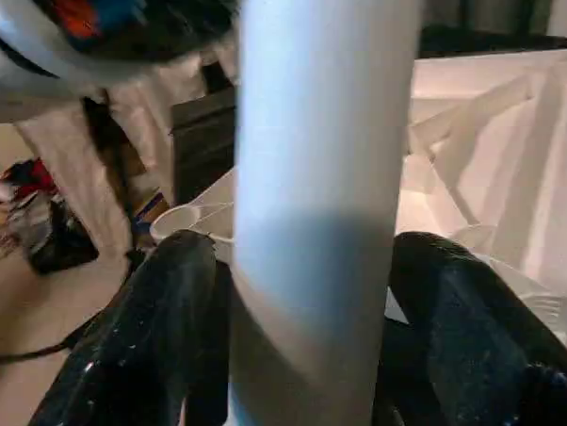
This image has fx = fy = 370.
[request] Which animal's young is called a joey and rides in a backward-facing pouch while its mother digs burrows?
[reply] A wombat
[request] What distance is point 156,290 from the camera at? Use inches.
[reply] About 3 in.
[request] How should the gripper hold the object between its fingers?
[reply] Keep a firm, even grip on both sides so the smooth, rounded surface doesn't slip or twist.
[request] What's the distance to point 311,414 from the camera position? Use inches.
[reply] About 3 in.
[request] What's the length of the vector from the round corner socket at 180,221 to point 289,350? Use inches.
[reply] About 13 in.
[request] In this picture, how far from the camera is the round corner socket at 180,221? Use inches.
[reply] About 15 in.
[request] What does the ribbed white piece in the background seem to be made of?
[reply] It seems to be made of molded plastic.
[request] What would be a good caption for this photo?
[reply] Robot gripper holding a white cylinder
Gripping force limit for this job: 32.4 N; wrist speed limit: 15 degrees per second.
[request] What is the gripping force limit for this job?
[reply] The gripping force limit is 32.4 N.
